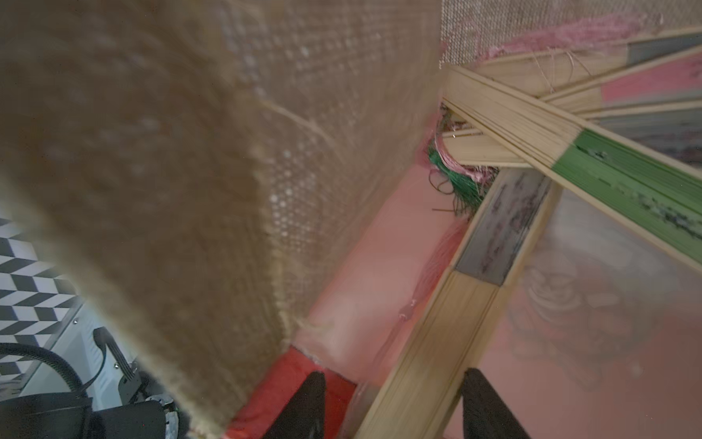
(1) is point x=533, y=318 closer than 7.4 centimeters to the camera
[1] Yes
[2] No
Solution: [2]
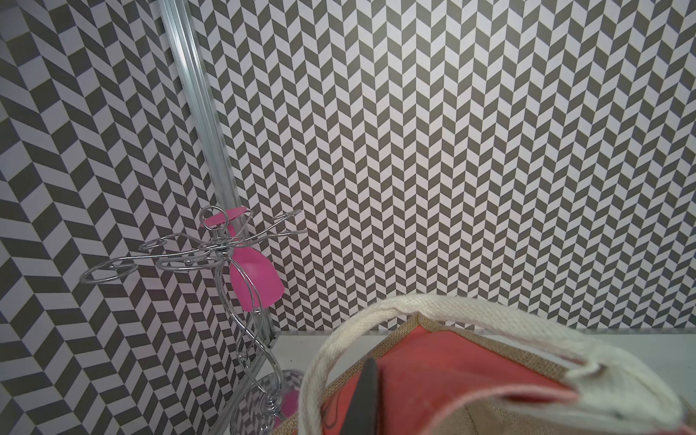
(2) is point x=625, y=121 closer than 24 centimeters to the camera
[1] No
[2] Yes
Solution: [1]
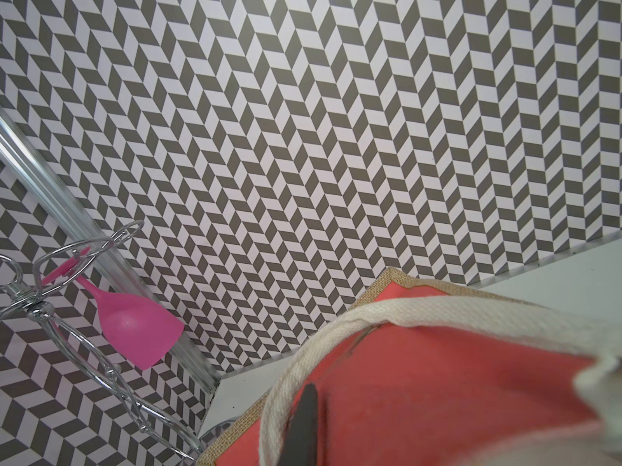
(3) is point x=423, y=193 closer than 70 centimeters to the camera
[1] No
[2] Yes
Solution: [2]
